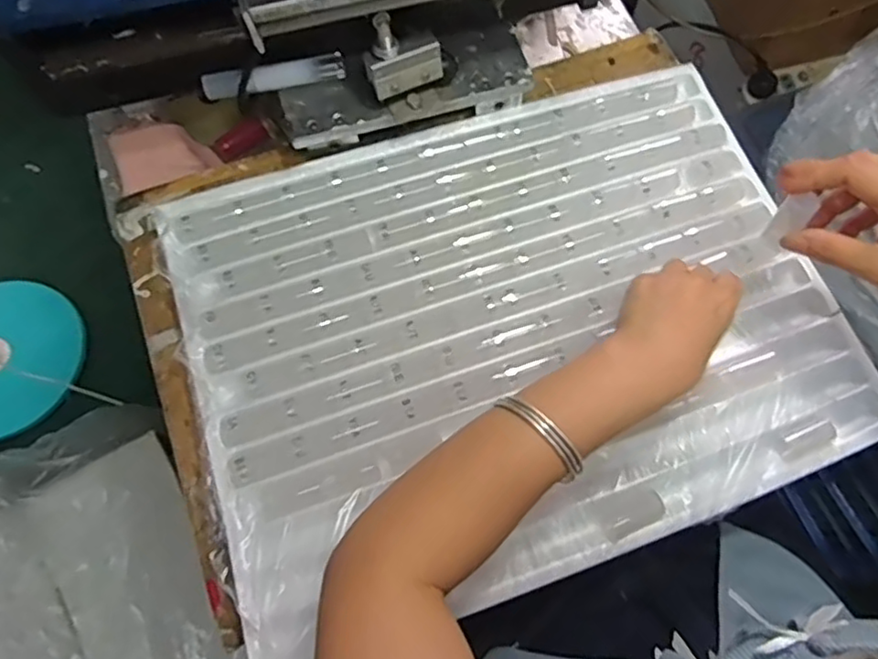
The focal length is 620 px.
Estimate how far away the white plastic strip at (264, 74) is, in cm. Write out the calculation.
Opposite edges: (201, 89), (344, 66)
Actual span ≈ 11.4 cm
Span in pixels = √((344 - 201)² + (89 - 66)²) = 145 px
Depth = focal length · actual span / span in pixels = 620 · 11.4 / 145 = 48.7 cm
